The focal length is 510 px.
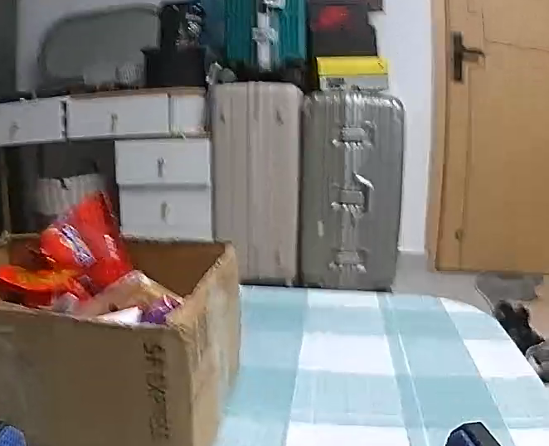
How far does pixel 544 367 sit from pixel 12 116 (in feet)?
6.346

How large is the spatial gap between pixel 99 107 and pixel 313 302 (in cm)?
147.7

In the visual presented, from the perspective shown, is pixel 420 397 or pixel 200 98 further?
pixel 200 98

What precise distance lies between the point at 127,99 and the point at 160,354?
169.0 cm

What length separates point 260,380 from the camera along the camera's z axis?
1.237ft

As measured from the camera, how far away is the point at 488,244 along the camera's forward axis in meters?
2.251

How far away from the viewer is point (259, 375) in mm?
384

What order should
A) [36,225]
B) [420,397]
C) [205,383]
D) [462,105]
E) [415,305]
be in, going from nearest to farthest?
[205,383] < [420,397] < [415,305] < [36,225] < [462,105]

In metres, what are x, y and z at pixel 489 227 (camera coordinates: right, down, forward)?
(1.004, 0.000, 2.235)

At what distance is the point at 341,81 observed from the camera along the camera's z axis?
179.5cm

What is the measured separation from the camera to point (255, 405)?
33.8cm

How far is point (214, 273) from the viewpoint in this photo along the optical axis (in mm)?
289

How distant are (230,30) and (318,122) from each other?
1.501 feet

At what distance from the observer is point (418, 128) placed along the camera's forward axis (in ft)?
7.143

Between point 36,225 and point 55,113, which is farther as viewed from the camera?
point 36,225

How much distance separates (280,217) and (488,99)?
115.4cm

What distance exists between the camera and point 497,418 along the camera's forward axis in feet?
1.050

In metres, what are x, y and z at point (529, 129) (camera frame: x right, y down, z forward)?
(1.181, -0.458, 2.133)

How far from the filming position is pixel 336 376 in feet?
1.260

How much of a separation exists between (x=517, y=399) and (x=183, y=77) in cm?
166.0

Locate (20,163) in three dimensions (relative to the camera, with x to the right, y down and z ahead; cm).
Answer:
(-111.5, -28.9, 205.5)

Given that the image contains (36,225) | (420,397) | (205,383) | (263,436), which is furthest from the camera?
(36,225)
